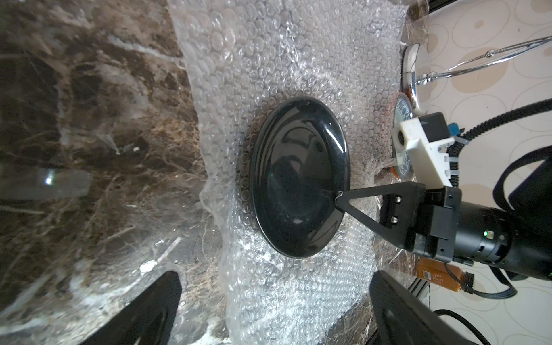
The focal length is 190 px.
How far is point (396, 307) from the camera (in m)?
0.076
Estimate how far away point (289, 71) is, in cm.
19.8
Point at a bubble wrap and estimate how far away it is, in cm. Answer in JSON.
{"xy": [267, 52], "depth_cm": 18.0}
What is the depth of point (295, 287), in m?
0.212
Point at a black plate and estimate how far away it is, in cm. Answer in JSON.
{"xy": [300, 173], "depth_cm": 20.7}
